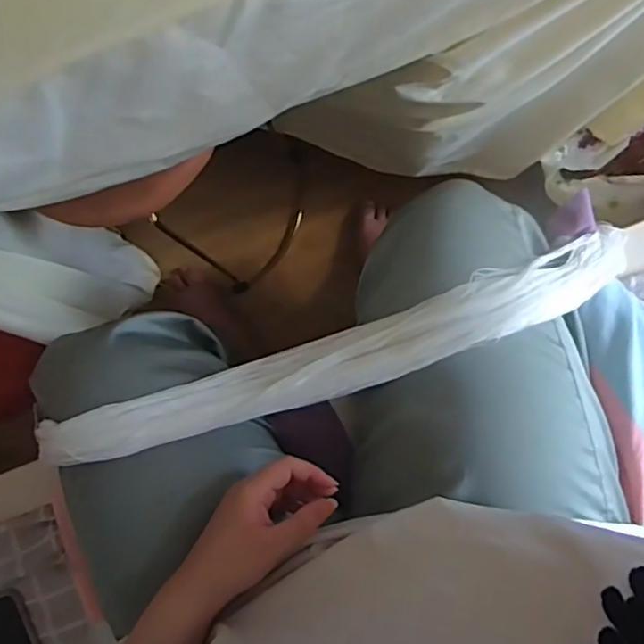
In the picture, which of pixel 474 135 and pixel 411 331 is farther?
pixel 474 135

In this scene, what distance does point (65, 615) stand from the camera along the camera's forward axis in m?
0.664

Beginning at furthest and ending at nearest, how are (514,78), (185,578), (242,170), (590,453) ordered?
(242,170), (514,78), (590,453), (185,578)

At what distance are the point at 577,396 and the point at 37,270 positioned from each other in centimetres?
58.5

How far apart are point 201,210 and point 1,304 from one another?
1.380 feet

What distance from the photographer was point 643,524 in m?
0.557

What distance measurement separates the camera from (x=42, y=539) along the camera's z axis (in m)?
0.662

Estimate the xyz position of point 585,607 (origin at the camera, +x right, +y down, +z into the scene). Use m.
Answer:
(0.127, 0.138, 0.293)

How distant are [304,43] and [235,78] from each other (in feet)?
0.171

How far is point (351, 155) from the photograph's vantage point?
3.159 feet

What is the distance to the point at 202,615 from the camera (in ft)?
1.487

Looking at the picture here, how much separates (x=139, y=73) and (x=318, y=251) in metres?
0.749

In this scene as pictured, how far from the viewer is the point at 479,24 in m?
0.506

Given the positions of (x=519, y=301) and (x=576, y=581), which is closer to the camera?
(x=576, y=581)

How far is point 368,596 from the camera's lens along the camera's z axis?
0.400 m

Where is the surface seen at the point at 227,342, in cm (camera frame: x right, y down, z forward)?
(-17.2, 3.9, 111.3)

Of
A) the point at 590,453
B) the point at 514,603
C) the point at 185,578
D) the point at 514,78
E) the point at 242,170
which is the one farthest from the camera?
the point at 242,170

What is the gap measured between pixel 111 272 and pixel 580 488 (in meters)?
0.766

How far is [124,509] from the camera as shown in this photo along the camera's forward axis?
1.715ft

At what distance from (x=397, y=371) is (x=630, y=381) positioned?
213mm

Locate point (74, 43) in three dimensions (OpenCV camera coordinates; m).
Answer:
(-0.139, -0.157, 0.351)

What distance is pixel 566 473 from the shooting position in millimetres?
496

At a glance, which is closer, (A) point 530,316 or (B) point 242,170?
(A) point 530,316
